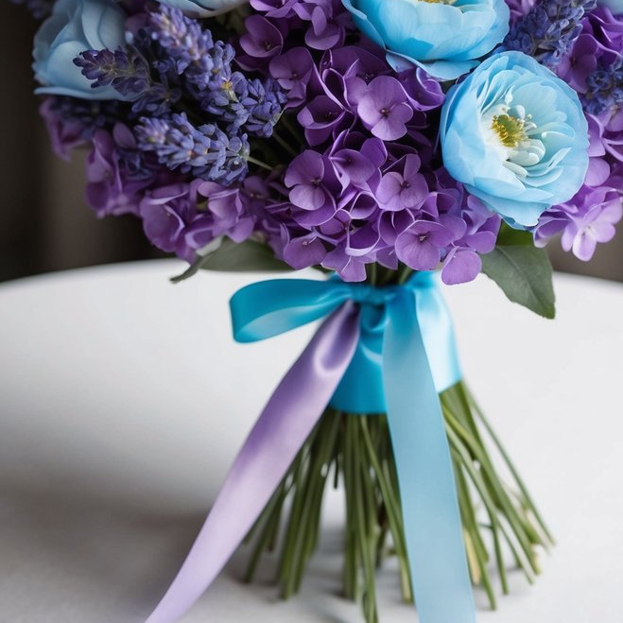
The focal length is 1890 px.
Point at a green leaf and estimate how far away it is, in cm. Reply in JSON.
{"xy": [235, 260], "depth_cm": 76.5}
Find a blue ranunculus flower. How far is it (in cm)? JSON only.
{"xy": [516, 137], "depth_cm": 67.4}
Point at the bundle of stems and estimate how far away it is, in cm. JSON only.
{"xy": [382, 508], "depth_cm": 78.9}
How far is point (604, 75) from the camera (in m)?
0.68
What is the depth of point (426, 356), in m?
0.75
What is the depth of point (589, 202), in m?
0.70
